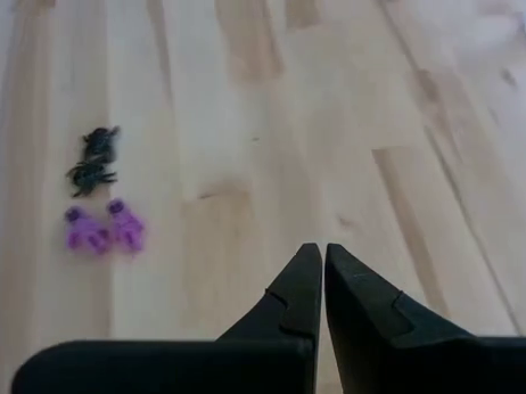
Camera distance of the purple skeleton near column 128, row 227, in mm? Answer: It's about 220mm away.
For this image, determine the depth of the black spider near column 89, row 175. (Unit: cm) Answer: About 24.1cm.
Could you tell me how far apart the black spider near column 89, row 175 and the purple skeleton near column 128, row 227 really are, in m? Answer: approx 0.052m
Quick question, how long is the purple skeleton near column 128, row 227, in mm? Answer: I'd put the purple skeleton near column 128, row 227 at 32mm.
